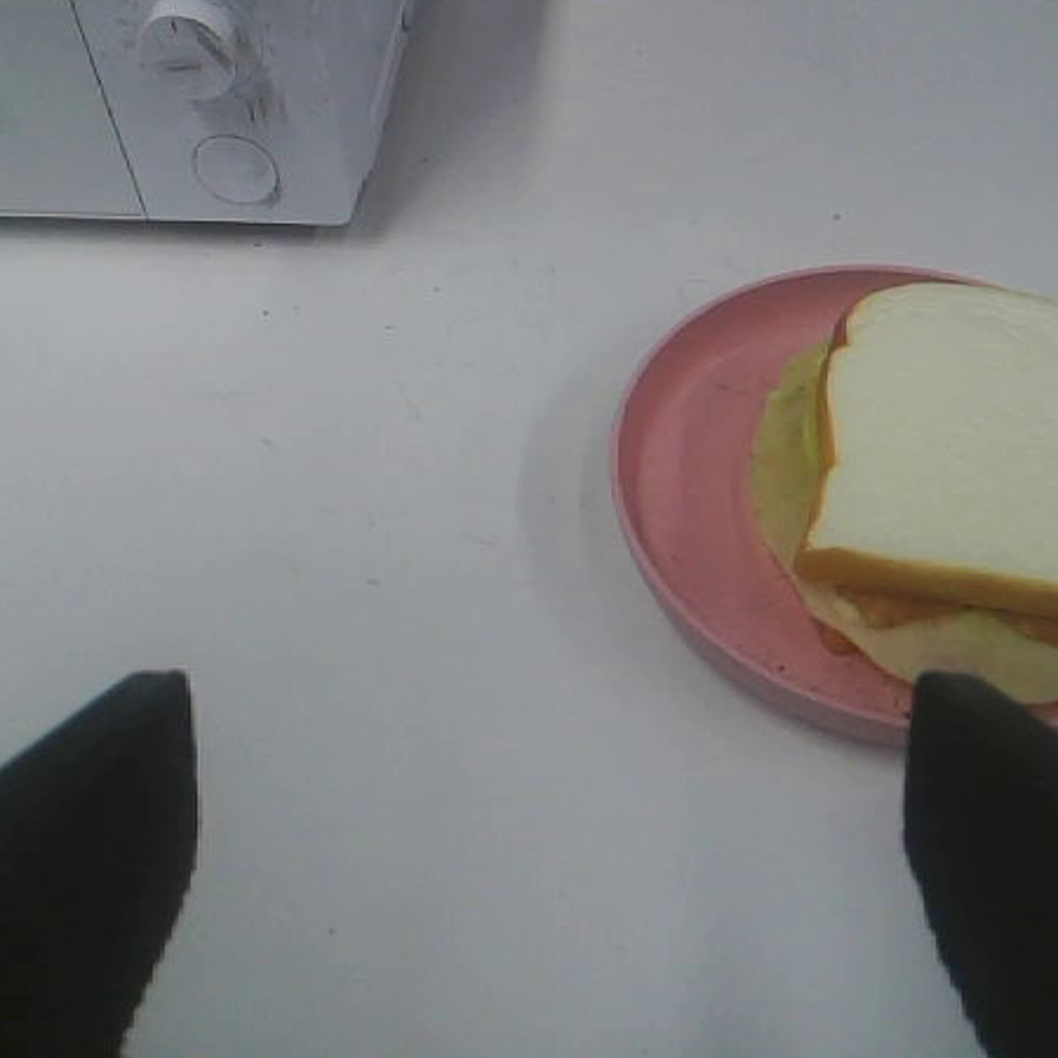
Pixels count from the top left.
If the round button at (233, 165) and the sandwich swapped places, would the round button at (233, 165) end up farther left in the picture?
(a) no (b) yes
(a)
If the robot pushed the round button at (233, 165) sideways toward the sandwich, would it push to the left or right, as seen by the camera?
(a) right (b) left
(a)
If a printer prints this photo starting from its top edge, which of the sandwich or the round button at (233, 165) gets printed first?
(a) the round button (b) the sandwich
(a)
